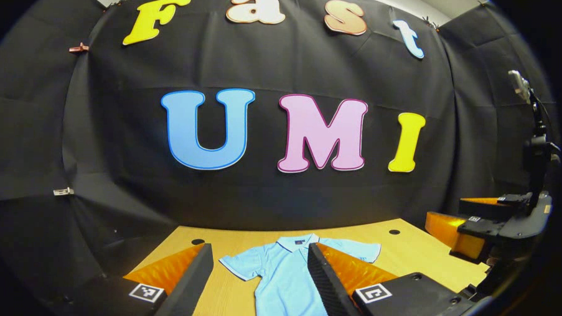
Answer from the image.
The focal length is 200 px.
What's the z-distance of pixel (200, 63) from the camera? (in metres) 0.594 m.
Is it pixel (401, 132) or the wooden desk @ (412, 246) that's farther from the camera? Pixel (401, 132).
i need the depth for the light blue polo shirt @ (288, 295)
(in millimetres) 413 mm.
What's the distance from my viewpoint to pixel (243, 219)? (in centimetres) 78.3 cm.
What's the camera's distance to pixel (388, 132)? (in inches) 29.6 in.
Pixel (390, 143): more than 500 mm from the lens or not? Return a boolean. True
